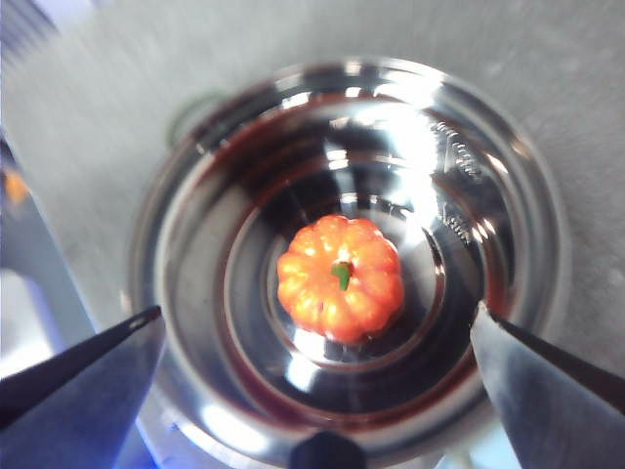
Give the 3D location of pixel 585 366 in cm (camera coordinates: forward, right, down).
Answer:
(9.6, 5.8, 2.9)

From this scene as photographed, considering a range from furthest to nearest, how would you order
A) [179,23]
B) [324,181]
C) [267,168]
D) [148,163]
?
[179,23] → [148,163] → [324,181] → [267,168]

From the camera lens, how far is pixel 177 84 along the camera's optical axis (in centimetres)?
50.0

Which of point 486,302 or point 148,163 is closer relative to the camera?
point 486,302

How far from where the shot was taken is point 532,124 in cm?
38.1

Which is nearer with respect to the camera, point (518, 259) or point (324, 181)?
point (518, 259)

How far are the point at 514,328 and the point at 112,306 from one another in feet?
1.267

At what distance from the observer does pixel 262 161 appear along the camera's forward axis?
0.306 meters

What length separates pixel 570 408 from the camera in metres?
0.088

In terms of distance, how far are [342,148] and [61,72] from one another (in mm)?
436

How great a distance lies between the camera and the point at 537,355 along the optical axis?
0.328ft

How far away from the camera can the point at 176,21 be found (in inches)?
21.24

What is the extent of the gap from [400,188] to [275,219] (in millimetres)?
98

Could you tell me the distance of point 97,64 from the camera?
21.30 inches

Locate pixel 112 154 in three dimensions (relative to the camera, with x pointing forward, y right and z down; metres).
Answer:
(0.481, -0.226, -0.085)

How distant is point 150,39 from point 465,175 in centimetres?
44.2

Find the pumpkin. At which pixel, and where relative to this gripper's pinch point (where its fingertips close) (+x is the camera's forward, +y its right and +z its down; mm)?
[341, 277], offset (124, 12, 0)

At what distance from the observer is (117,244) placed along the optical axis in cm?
43.6
